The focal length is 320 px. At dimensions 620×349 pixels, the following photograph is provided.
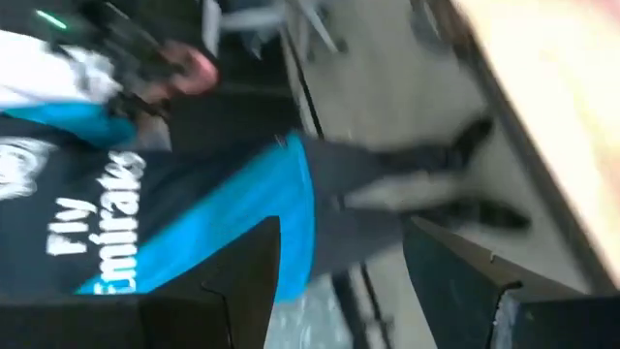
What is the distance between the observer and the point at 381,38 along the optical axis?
1629 mm

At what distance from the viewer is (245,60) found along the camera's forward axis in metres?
2.270

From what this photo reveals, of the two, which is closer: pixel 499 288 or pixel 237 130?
pixel 499 288

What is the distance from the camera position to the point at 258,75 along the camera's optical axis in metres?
2.295

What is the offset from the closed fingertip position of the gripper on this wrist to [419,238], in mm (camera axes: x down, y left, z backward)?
(0, -19, 19)

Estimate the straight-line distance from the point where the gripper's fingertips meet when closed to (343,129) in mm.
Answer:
1880

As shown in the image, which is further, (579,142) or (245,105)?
(245,105)

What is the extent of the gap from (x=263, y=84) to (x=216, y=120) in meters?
0.492

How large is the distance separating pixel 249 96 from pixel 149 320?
228.1cm

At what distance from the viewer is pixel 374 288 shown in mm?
1843

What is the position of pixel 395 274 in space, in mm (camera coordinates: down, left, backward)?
(543, -433, -1702)

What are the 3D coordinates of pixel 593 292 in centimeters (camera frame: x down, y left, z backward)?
(9.5, -22.3, -25.0)

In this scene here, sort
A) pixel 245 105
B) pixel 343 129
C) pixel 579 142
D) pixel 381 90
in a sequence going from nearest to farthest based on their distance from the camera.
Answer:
pixel 579 142, pixel 381 90, pixel 343 129, pixel 245 105

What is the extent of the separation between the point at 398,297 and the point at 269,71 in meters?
1.773

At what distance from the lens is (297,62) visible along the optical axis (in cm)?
240.4

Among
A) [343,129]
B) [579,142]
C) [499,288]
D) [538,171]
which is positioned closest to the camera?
[499,288]

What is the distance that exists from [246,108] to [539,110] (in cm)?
204.1

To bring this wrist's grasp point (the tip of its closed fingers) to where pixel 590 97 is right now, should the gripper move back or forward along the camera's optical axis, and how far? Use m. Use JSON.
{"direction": "forward", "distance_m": 0.134}

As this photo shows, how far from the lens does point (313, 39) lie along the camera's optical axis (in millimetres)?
2188

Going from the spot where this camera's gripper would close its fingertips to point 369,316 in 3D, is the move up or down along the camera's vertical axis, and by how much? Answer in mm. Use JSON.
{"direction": "down", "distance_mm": 766}

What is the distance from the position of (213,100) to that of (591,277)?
208.7 centimetres

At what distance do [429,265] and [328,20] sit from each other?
216.6 cm

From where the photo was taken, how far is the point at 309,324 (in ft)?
5.489

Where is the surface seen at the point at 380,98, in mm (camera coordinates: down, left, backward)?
(-402, -340, -1661)

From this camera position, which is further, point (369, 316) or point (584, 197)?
point (369, 316)

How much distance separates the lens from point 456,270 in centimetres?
7.2

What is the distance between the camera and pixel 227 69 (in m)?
2.171
